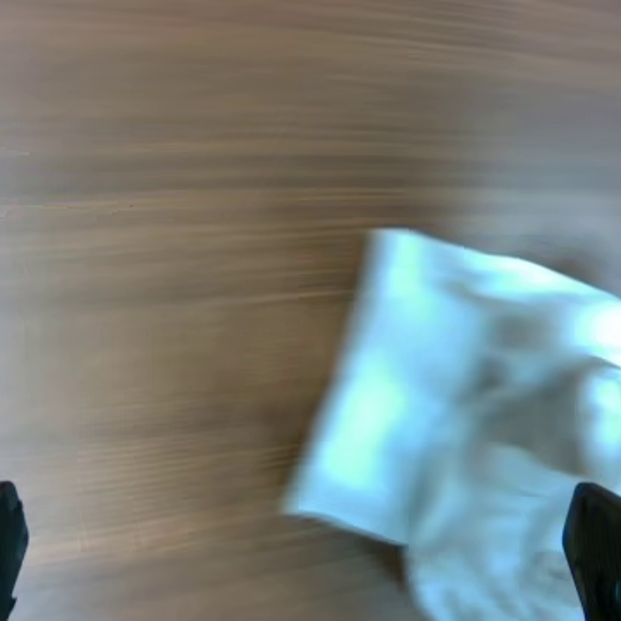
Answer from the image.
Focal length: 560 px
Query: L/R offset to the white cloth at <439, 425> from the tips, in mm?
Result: right by 63 mm
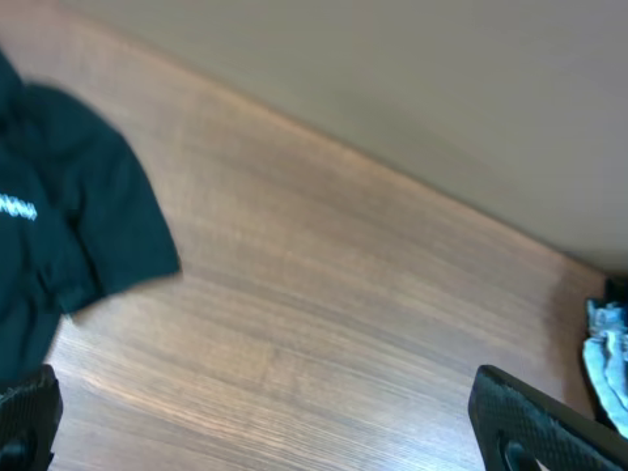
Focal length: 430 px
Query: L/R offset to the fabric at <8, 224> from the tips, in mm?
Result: left by 250 mm
